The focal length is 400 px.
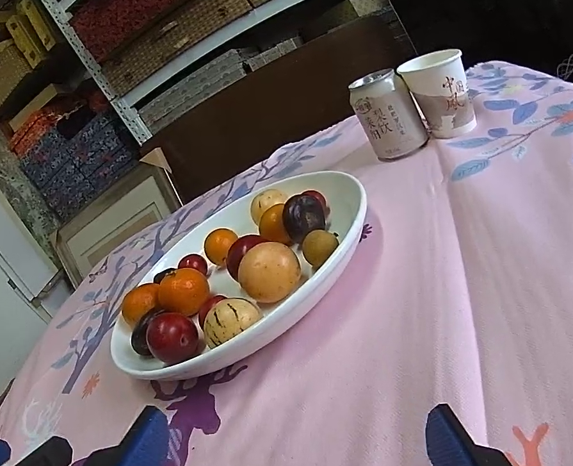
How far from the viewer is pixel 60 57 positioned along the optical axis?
1.311 meters

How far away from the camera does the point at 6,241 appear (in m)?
1.313

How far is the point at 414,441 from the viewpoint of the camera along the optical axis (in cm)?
14.5

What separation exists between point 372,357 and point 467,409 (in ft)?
0.216

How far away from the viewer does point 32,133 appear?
4.609ft

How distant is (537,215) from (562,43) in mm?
1048

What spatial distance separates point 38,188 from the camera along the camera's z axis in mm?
1506

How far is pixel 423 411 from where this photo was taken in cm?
15.6

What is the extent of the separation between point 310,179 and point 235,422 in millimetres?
255

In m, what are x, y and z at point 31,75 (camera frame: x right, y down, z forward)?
(-1.024, -0.697, 1.277)

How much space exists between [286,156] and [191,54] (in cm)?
75.9

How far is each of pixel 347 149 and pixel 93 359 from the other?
0.411m

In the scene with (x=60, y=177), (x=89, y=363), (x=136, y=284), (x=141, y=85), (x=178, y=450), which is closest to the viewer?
(x=178, y=450)

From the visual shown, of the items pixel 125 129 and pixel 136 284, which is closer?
pixel 136 284

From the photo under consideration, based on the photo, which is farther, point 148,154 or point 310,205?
point 148,154

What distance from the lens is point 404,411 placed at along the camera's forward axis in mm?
162

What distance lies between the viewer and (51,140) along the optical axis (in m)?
1.409

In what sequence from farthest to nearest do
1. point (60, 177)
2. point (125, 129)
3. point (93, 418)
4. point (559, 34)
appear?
point (60, 177) → point (125, 129) → point (559, 34) → point (93, 418)

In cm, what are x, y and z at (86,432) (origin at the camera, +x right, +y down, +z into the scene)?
(-18.3, 16.9, 28.6)

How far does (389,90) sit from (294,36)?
101.1 centimetres

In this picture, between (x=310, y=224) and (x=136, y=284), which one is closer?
(x=310, y=224)

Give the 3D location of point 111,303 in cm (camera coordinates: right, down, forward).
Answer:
(-25.2, 9.3, 52.1)

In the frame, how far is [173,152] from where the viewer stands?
1.287m
